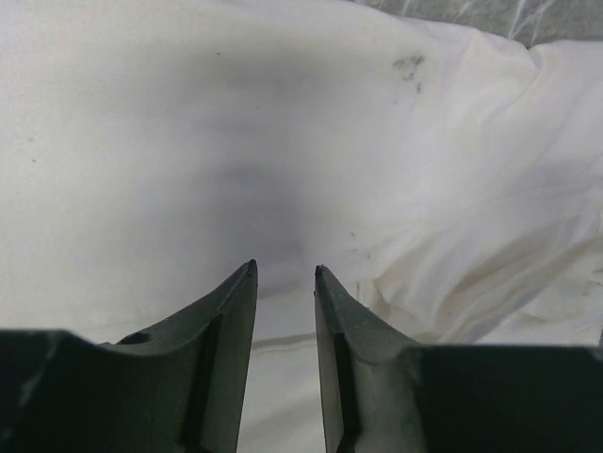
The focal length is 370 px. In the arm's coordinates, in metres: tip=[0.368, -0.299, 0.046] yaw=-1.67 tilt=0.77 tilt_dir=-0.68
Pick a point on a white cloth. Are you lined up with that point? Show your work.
White cloth: at (187, 139)
Where the gripper would land if lowered vertically: (258, 251)
Offset right in the picture ≈ -0.030 m
Offset up in the picture ≈ 0.052 m
Picture right, in the arm's axes = (cos(yaw), sin(yaw)) = (cos(-1.67), sin(-1.67)) = (-0.099, -0.995)
Picture up, in the arm's axes = (-sin(yaw), cos(yaw)) = (0.995, -0.099)
Move = offset right * picture right + offset up * picture up = -0.030 * (-0.099, -0.995) + 0.052 * (0.995, -0.099) = (0.055, 0.025) m
New position = tip + move = (0.368, -0.299) + (0.055, 0.025) = (0.423, -0.274) m
Length of the move = sqrt(0.055^2 + 0.025^2) = 0.060 m
Lined up (within 0.02 m)? 0.060 >= 0.02, so no
